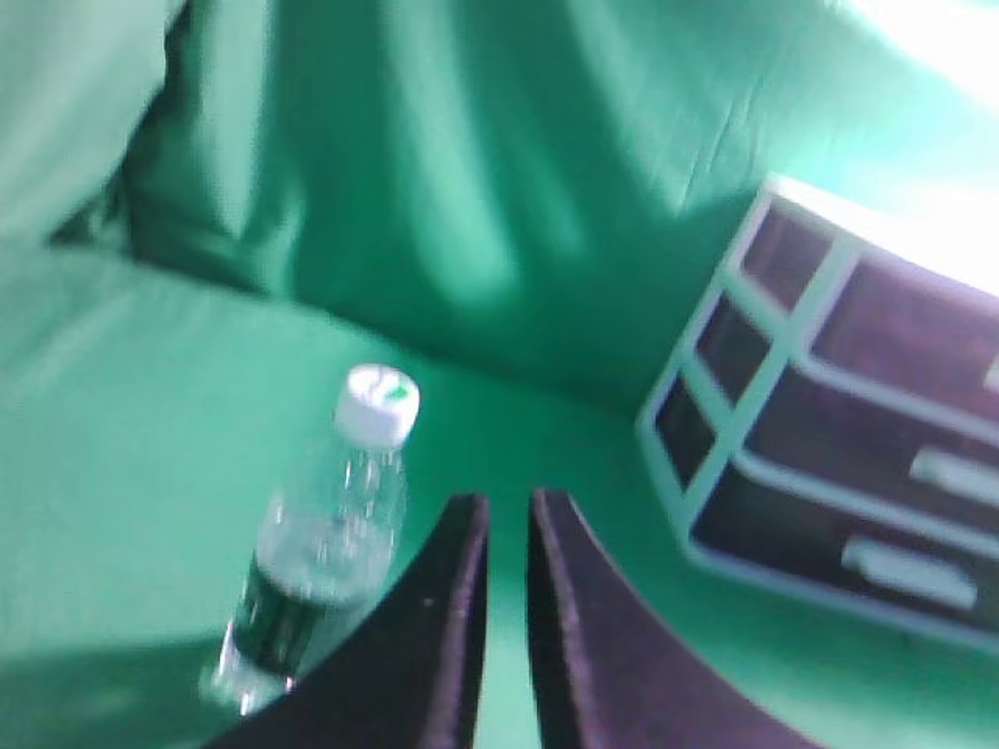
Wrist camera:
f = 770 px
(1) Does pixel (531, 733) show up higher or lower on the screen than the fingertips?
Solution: lower
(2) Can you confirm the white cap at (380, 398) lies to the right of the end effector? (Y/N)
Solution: N
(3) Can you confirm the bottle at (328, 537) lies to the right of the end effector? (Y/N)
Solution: N
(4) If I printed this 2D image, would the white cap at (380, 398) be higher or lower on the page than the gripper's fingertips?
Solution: higher
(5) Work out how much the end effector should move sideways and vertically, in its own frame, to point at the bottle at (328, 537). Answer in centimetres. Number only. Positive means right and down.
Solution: -7.6, 12.1
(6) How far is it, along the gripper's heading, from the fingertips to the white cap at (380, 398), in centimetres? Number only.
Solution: 17.8
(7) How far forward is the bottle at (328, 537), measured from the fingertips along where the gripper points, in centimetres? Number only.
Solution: 17.7
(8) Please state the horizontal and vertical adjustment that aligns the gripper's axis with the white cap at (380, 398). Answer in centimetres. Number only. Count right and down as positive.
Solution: -5.1, 5.6
